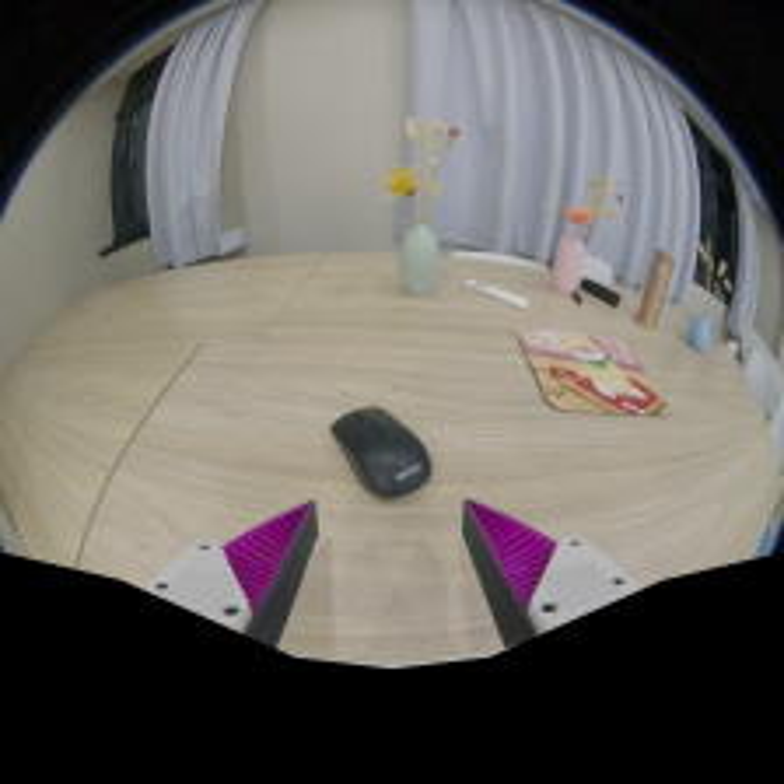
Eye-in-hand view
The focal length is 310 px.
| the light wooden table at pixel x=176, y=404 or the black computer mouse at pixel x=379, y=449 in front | the black computer mouse |
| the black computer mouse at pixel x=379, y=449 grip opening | 5.8 cm |
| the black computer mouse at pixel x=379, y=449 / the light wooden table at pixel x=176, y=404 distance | 27.3 cm |
